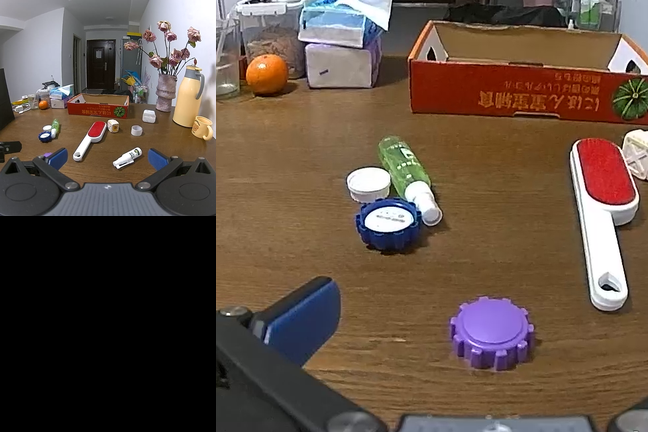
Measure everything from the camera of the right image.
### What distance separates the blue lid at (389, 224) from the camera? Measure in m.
0.382 m

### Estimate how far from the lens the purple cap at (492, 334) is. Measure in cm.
29.0 cm

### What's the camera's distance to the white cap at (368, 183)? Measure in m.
0.439 m

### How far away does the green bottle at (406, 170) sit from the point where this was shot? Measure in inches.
17.3 in

